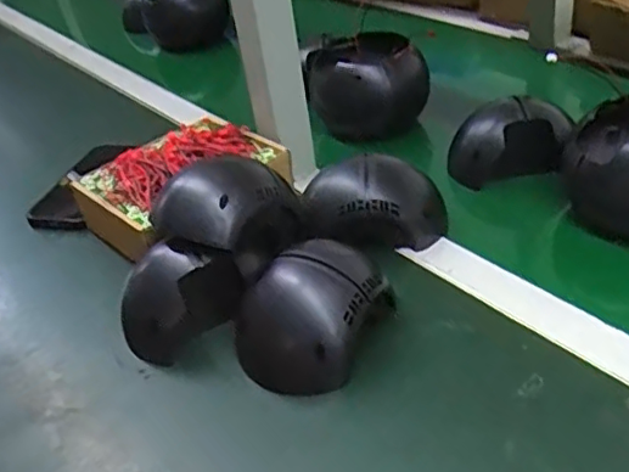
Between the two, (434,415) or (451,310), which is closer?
(434,415)

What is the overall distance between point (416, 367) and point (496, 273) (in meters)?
0.13

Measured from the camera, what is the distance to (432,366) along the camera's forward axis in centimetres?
47.7

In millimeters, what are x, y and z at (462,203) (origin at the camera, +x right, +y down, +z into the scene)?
(156, -34, 720)

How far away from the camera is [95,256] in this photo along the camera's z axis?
0.62 metres

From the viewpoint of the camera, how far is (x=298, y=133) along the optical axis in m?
0.67

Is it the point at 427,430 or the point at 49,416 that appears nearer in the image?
the point at 427,430

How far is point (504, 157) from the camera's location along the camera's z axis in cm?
64.2

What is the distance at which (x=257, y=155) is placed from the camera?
647mm

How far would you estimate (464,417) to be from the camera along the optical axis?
0.44 m

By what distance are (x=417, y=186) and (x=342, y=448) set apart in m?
0.24

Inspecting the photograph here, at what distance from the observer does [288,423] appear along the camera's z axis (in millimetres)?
454

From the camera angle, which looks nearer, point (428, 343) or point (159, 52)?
point (428, 343)

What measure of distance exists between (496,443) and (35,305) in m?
0.39

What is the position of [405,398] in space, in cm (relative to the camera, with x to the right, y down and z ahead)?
(6.0, 10.7, 45.4)

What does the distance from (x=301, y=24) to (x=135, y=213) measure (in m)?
0.80

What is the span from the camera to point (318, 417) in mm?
455

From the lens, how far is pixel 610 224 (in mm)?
575

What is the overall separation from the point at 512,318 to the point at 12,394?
14.79 inches

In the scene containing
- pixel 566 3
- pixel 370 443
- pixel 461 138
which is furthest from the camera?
pixel 566 3

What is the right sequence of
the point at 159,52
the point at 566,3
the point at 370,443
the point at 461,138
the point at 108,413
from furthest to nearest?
1. the point at 159,52
2. the point at 566,3
3. the point at 461,138
4. the point at 108,413
5. the point at 370,443

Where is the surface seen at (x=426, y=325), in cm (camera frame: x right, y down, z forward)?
(8.3, 6.7, 51.2)

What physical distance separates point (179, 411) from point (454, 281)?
0.780 feet
